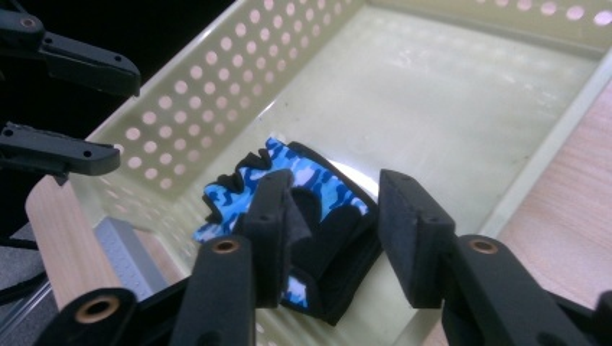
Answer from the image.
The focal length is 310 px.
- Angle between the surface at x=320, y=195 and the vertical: 86°
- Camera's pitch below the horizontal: 56°
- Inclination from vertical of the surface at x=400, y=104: 90°
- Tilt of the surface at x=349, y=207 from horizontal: 19°
